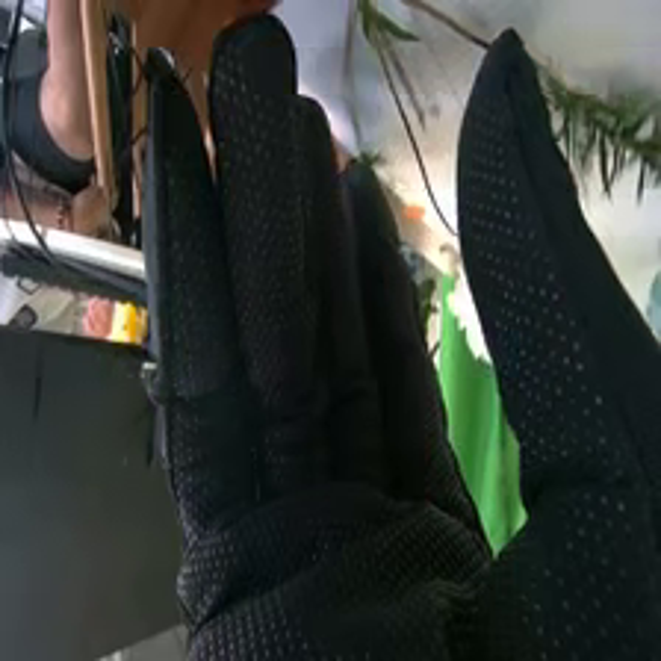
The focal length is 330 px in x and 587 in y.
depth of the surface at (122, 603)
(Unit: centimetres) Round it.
73 cm from the camera.

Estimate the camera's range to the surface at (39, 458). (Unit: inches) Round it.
25 in from the camera.

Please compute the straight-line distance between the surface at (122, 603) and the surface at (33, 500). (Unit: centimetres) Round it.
approx 22 cm

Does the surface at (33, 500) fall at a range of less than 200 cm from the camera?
yes

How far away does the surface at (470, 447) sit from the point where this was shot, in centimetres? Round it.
Roughly 130 cm from the viewpoint.

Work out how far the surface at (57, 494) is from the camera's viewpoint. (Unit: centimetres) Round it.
The surface at (57, 494) sits about 65 cm away.

